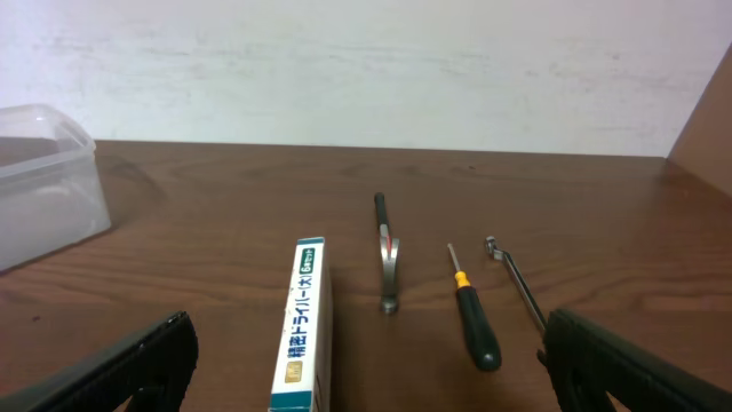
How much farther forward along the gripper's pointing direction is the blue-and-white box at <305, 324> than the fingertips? 0.082 meters
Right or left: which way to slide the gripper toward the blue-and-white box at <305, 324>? Left
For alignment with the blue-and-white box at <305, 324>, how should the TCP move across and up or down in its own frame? Left by 0.031 meters / down by 0.069 meters
